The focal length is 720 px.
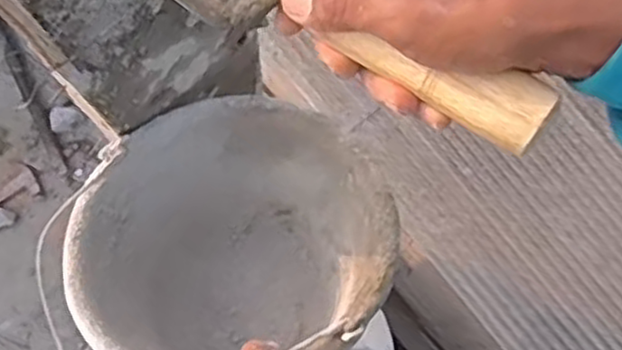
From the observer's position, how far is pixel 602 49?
30.3 centimetres

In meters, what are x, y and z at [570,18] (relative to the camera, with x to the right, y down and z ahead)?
(0.100, -0.060, 0.292)

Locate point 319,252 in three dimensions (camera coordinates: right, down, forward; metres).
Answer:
(0.008, 0.072, 0.670)

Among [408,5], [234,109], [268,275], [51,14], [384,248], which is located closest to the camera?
[408,5]

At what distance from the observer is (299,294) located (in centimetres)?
66.4

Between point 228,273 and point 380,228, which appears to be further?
point 228,273

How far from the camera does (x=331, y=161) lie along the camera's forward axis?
0.59 m

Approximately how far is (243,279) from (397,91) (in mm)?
374

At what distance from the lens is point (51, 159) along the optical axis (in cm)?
161.2

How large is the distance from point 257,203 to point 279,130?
110 millimetres

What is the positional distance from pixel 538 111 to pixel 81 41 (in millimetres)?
275

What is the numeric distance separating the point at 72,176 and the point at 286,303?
3.534ft

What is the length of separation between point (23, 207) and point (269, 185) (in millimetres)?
1112

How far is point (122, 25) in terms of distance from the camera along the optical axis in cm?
44.7

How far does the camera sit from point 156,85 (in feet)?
1.79

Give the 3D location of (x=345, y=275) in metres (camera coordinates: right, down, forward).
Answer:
(0.029, 0.084, 0.610)

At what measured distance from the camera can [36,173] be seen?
5.276 feet

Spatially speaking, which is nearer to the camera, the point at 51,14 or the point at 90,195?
the point at 51,14

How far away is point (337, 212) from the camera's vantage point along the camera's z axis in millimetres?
621

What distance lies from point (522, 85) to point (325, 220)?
337 millimetres

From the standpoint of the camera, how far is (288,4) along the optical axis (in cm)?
33.5

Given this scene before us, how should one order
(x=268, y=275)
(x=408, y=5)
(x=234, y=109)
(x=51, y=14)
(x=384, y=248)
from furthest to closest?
(x=268, y=275)
(x=234, y=109)
(x=384, y=248)
(x=51, y=14)
(x=408, y=5)

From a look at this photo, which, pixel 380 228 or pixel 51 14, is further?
pixel 380 228
